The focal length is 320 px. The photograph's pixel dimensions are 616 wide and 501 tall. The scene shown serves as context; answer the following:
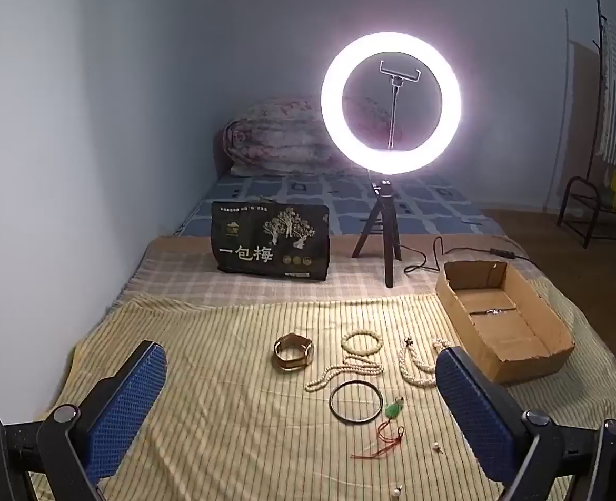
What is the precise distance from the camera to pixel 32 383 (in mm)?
305

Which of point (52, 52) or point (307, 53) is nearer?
point (52, 52)

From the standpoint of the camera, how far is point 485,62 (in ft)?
4.973

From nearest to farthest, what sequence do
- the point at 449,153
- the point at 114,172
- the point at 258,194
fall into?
the point at 114,172, the point at 258,194, the point at 449,153

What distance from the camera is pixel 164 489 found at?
264mm

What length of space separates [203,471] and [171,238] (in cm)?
58.9

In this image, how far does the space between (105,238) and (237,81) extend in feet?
4.583

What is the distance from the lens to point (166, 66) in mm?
730

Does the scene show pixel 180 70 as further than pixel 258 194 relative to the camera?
No

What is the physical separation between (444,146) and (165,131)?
697 millimetres

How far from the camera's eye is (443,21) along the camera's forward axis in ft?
4.632

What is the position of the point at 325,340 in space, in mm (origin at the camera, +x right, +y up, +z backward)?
(27, -141, -496)

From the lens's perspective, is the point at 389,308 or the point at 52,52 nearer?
the point at 52,52

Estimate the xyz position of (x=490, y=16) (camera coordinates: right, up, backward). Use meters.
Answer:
(1.120, 1.417, -1.350)

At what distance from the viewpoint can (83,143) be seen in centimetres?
44.3

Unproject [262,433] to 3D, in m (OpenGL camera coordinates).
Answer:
(-0.054, -0.222, -0.349)

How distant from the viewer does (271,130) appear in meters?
1.248

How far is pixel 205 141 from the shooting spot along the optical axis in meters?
1.140

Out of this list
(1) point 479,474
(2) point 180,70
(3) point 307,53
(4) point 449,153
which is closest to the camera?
(1) point 479,474

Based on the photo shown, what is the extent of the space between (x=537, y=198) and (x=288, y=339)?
2305mm

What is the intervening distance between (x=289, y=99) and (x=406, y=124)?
0.896m

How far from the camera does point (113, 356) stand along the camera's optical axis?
424 mm

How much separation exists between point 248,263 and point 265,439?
0.370 meters
